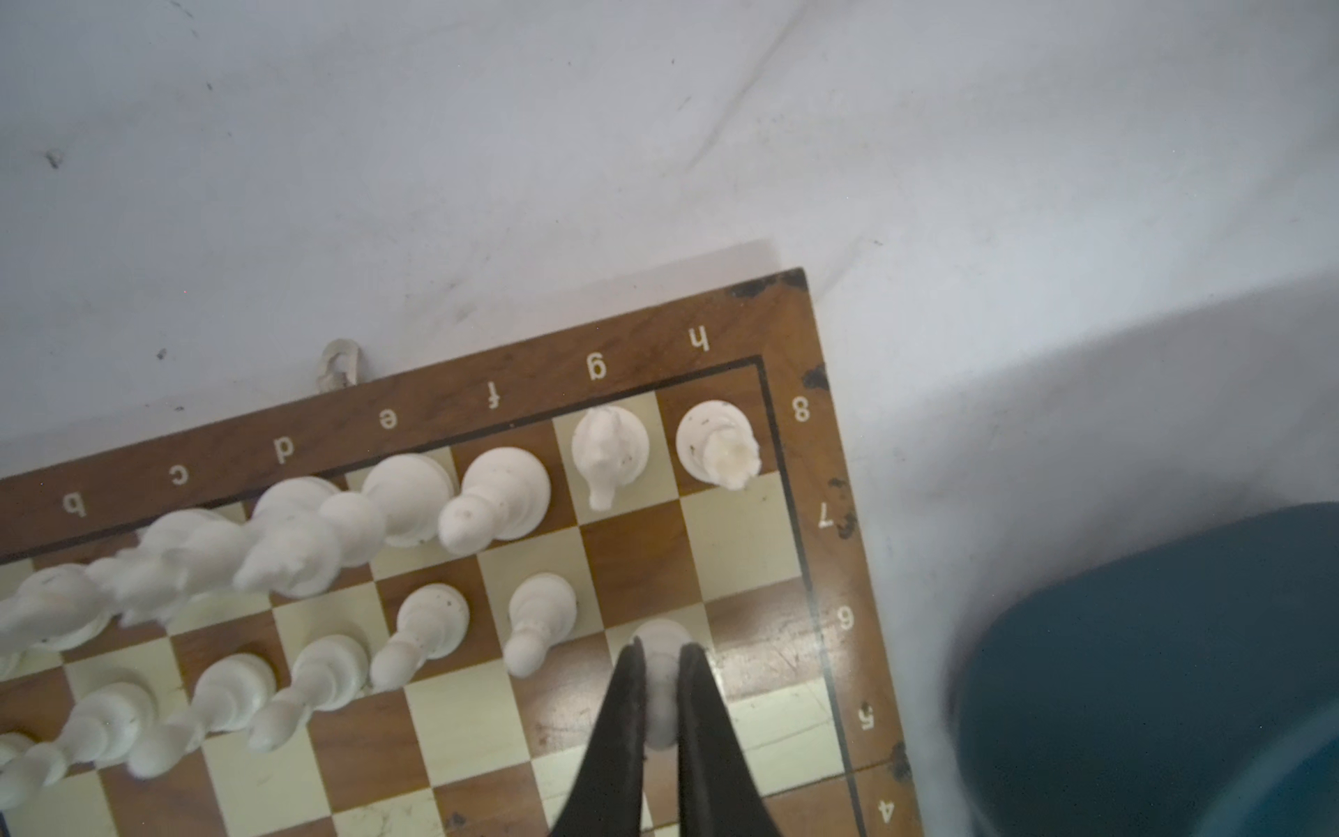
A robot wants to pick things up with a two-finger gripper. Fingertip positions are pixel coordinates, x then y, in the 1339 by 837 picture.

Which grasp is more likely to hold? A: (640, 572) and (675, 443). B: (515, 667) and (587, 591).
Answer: B

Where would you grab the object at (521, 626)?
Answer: [[483, 596], [596, 628]]

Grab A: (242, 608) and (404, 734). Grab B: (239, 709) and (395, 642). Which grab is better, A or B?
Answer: A

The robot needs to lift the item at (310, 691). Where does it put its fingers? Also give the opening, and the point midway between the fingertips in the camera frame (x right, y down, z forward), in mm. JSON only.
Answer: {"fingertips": [[262, 615], [381, 737]], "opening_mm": 38, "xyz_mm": [-80, 59, 109]}

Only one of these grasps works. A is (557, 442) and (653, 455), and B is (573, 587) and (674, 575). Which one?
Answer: A

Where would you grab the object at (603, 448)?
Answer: [[553, 432], [658, 457]]

